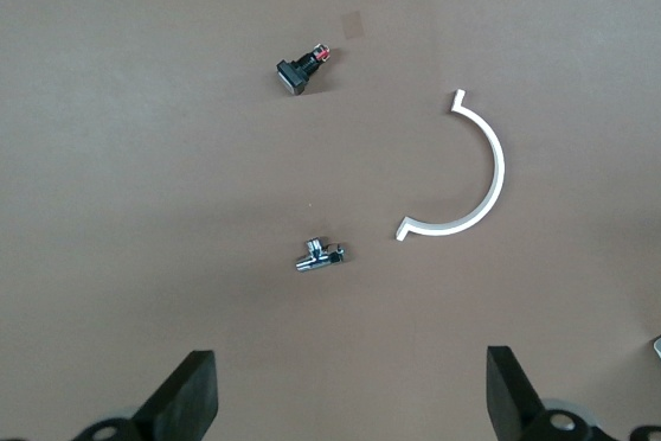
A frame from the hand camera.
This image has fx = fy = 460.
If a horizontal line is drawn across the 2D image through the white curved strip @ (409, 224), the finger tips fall below it.
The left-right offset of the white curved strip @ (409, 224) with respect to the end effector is 4.2 cm right.
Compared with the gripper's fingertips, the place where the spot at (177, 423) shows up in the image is lower.
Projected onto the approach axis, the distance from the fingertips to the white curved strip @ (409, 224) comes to 39.9 cm.
